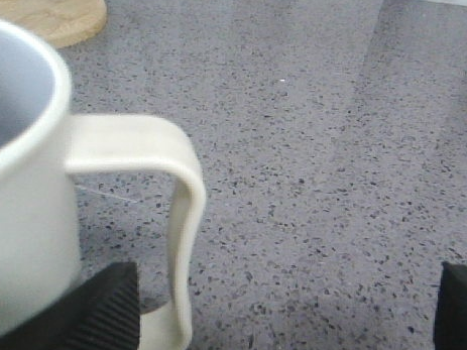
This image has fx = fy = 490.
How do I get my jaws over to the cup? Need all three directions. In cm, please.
left 4cm, up 5cm, back 3cm

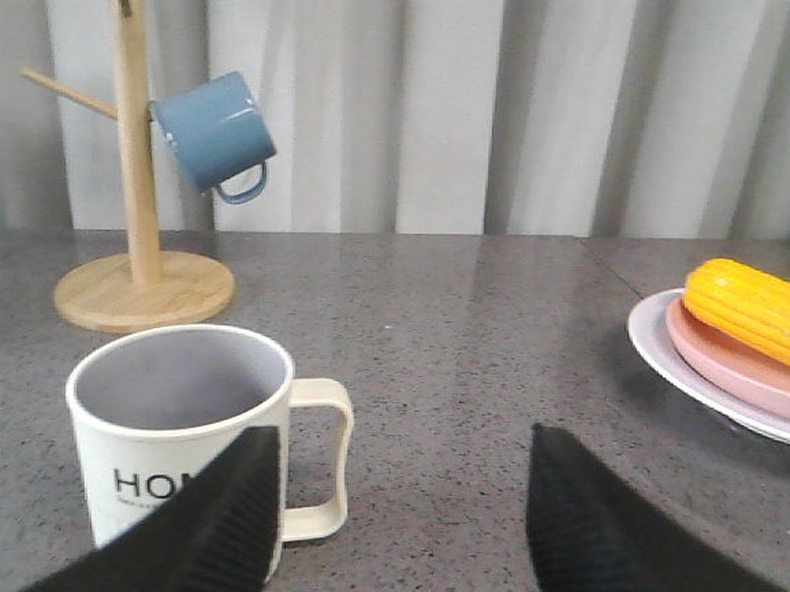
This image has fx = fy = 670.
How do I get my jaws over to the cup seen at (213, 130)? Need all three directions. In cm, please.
left 13cm, up 3cm, forward 39cm

